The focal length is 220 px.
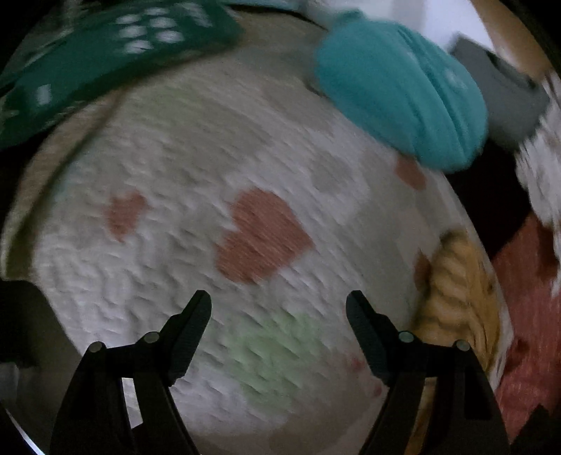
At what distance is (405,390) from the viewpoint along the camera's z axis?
45 millimetres

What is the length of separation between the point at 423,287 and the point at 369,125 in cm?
26.6

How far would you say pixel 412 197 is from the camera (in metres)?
0.309

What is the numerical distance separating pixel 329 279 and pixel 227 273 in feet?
0.319

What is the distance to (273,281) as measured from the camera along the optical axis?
7.05 inches

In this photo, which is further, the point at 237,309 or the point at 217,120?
the point at 217,120

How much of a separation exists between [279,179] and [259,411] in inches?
8.67

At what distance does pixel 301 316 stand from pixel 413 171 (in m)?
0.340

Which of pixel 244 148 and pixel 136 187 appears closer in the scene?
pixel 136 187

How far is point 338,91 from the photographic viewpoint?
10.61 inches

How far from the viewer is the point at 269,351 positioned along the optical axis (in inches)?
6.19

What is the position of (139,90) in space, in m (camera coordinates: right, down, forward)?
(-0.171, -0.178, 0.176)

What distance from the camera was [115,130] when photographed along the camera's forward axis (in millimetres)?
160

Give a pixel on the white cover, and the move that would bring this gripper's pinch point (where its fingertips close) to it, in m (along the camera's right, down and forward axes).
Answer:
(196, 168), offset (-0.076, -0.098, 0.053)

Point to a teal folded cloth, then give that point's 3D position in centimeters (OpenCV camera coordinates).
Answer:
(400, 91), at (18.0, -21.5, 23.1)

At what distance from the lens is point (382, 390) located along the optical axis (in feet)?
0.591

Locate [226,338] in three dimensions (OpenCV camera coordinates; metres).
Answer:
(-0.041, 0.079, 0.149)

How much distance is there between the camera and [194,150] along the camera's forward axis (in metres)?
0.187

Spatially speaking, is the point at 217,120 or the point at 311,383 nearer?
the point at 311,383

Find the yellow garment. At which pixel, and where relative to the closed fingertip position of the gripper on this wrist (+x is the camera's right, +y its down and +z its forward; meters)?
(455,298), offset (0.266, 0.059, 0.103)
